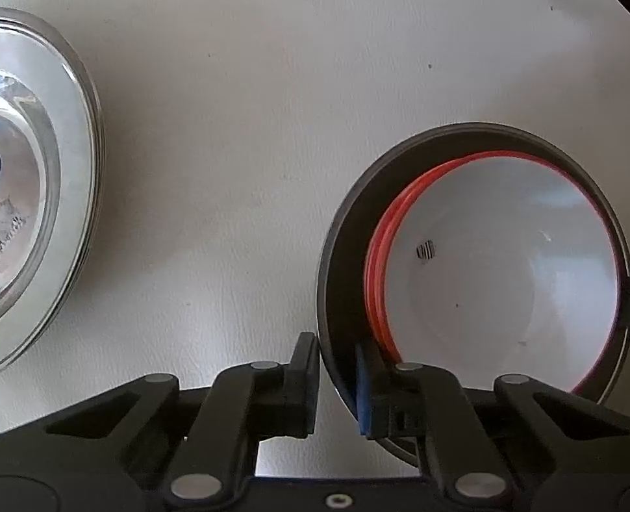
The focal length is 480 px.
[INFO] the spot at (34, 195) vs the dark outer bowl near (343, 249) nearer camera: The dark outer bowl near (343, 249)
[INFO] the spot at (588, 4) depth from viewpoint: 240 mm
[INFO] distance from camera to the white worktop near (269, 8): 217 mm
